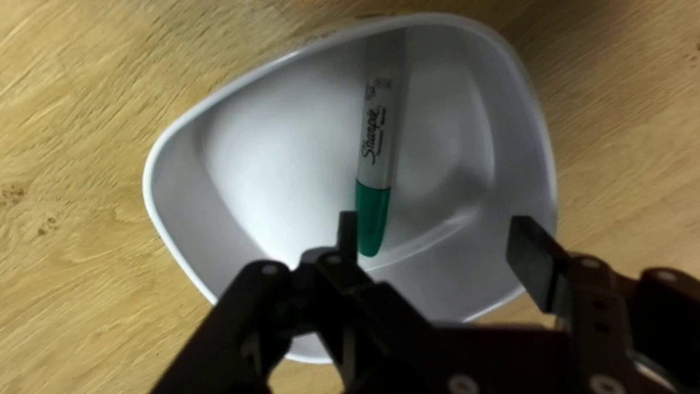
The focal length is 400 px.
Going straight from pixel (645, 207) to the white bowl near (290, 164) covers 0.246 meters.
The camera's distance to pixel (100, 307) comes out to 0.282 meters.
The white bowl near (290, 164) appears at a camera distance of 0.241 meters.
Seen from the camera, pixel (16, 149) lies at a depth of 0.218 meters.
Between pixel (280, 184) and pixel (606, 267), the greater distance from the camera belongs to pixel (280, 184).
Looking through the camera, pixel (645, 207) is about 0.280 meters away.
Between pixel (60, 237) and pixel (464, 29), the object deeper in the scene is pixel (60, 237).
